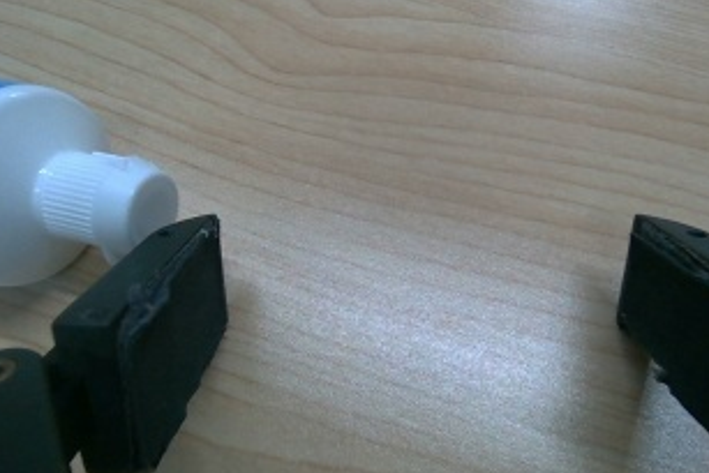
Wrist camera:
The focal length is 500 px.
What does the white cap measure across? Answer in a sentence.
From the image, the width of the white cap is estimated at 0.016 m.
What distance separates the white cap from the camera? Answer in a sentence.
The camera is separated from the white cap by 0.083 m.
